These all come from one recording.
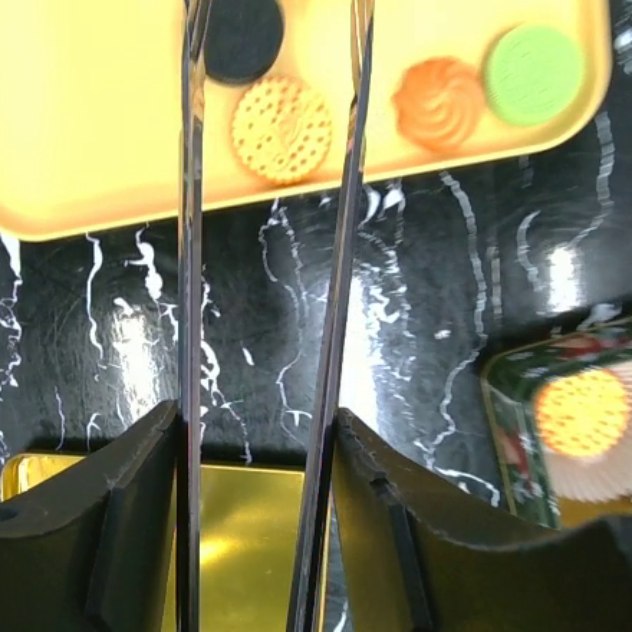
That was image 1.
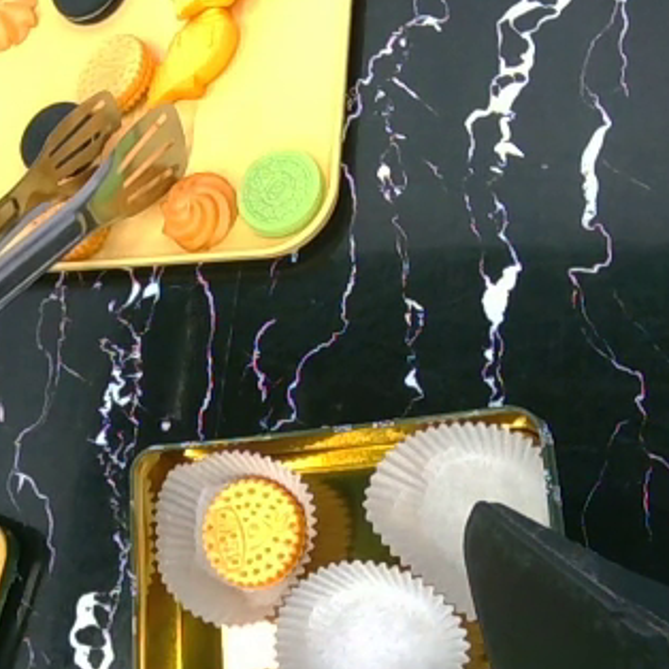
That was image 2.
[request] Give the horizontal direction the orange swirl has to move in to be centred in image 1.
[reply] Left
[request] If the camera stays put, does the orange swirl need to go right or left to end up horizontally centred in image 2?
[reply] Right
